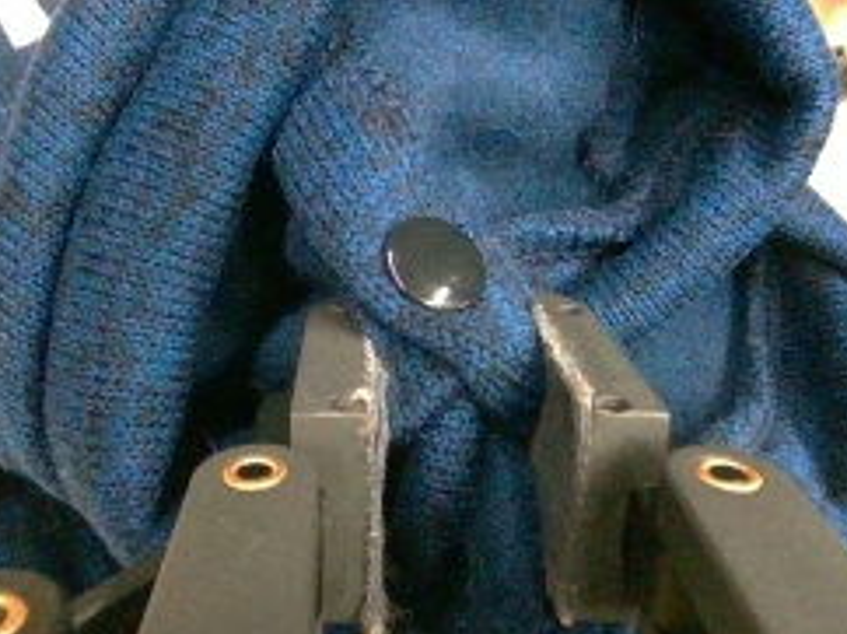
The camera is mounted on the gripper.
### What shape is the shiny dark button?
Round, like a disc

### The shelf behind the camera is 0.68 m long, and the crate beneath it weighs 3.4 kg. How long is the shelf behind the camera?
The shelf behind the camera is 0.68 m long.

### Edge to edge, how wide is the black snap button seen at <435, 264> in mm?
~12 mm

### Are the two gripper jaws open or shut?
Open

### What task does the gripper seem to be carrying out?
It seems to be reaching in to grasp a blue knit garment.

